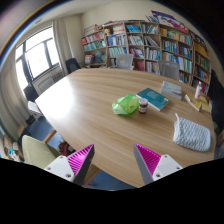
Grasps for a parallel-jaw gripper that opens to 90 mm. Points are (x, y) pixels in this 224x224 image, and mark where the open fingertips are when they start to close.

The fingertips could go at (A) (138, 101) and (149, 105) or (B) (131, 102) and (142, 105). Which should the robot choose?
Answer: A

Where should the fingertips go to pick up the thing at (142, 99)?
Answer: [[137, 104], [149, 105]]

